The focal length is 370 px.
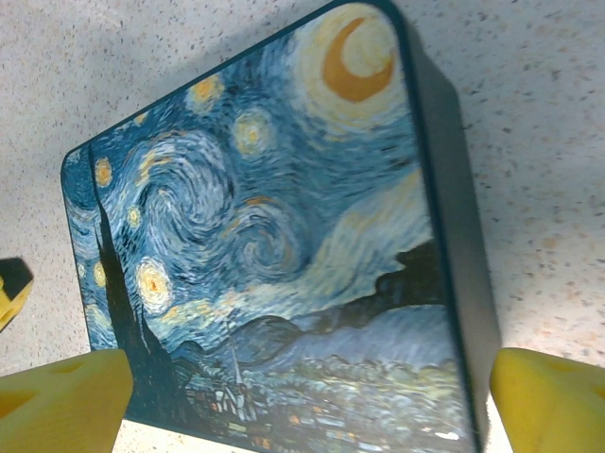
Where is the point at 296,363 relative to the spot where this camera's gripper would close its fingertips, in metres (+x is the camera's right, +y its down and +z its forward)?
(-0.004, 0.006, 0.018)

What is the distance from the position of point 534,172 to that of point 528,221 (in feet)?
0.061

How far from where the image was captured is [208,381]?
134 mm

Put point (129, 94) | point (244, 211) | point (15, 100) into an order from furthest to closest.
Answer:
point (15, 100)
point (129, 94)
point (244, 211)

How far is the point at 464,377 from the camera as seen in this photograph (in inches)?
3.37

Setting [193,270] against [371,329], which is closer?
[371,329]

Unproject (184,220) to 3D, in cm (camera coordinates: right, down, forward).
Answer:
(-4.3, -0.4, 13.3)

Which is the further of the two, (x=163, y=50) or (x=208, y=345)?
(x=163, y=50)

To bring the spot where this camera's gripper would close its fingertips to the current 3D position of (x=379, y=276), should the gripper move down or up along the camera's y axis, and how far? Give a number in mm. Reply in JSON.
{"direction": "up", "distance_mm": 23}

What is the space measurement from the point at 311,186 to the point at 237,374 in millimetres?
70

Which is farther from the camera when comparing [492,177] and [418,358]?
[492,177]

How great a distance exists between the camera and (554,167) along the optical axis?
134 millimetres

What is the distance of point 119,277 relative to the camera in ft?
0.525

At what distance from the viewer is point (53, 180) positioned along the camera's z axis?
0.341m

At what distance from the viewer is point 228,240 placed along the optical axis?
0.122 meters

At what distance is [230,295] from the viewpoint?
124 mm

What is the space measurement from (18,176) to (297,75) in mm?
409

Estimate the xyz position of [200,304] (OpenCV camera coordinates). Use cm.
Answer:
(-3.7, 2.7, 13.3)

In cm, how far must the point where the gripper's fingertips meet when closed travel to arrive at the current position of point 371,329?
1.9

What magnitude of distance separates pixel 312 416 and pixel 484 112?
12.8 cm

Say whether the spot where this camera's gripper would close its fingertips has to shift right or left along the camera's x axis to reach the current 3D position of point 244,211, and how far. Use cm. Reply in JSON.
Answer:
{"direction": "left", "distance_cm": 2.0}

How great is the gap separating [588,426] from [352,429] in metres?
0.058

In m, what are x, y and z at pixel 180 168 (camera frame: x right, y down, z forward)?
(-0.044, -0.022, 0.131)

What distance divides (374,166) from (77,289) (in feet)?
1.111

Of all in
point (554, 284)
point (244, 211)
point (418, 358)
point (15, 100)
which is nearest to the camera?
point (418, 358)

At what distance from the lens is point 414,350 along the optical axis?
91 mm

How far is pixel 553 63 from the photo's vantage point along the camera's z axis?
13.1cm
